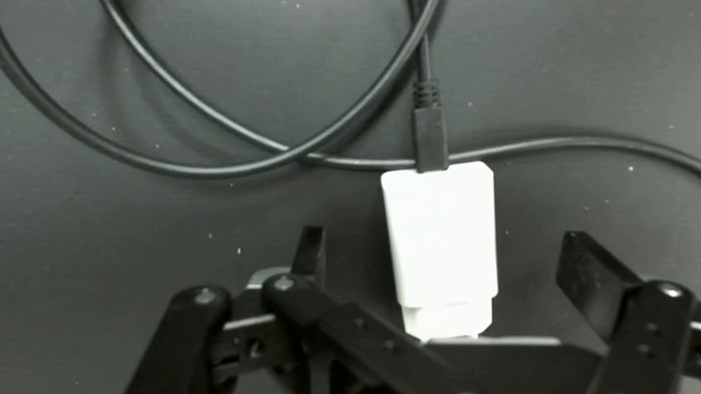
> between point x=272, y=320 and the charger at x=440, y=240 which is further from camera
The charger at x=440, y=240.
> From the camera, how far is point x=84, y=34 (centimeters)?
Roughly 16 cm.
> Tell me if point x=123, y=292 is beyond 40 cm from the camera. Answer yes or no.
No.
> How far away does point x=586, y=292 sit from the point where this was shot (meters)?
Roughly 0.14 m.
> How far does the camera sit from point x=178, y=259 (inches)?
Roughly 7 in.
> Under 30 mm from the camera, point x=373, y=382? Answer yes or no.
No.
